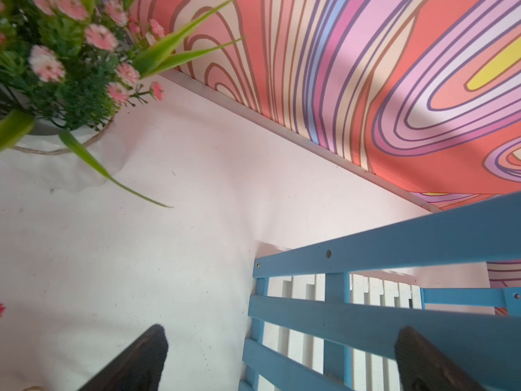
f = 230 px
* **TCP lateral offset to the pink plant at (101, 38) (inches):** left by 2.9
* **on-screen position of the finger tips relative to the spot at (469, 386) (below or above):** above
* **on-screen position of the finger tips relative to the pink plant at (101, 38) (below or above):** below
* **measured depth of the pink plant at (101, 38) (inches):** 3.9
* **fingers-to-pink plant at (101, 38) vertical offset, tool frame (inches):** up by 4.0
